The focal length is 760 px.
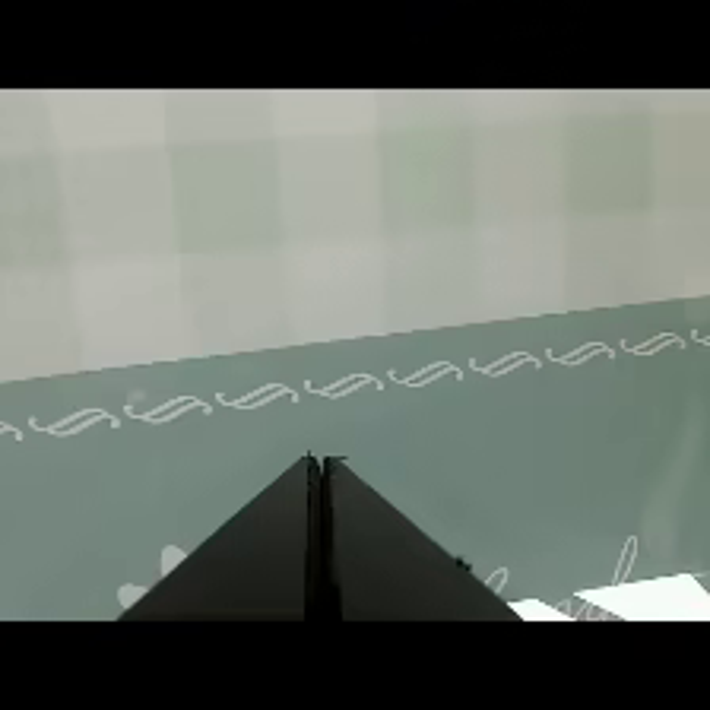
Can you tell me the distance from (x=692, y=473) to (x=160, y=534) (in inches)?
9.45

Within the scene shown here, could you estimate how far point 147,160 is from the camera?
0.907 ft

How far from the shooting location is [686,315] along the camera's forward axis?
33.6cm

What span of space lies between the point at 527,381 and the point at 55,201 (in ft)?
0.659

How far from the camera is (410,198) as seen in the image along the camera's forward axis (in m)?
0.300

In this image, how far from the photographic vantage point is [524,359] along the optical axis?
32.3 centimetres

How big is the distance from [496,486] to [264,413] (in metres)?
0.107

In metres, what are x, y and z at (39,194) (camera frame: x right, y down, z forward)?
(-0.104, -0.061, 0.271)

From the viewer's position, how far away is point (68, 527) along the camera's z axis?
0.958ft

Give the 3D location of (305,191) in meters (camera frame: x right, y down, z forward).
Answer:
(-0.010, -0.067, 0.291)

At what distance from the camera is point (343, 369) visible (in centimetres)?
30.6

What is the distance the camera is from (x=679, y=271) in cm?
33.1

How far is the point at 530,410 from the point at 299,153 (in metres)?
0.145

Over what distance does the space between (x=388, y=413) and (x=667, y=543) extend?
0.152 m

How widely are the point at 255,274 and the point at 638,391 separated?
0.583ft

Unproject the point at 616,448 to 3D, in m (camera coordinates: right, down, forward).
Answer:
(0.127, 0.036, 0.340)

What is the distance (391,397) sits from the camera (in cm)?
31.2

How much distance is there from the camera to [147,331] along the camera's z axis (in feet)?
0.940
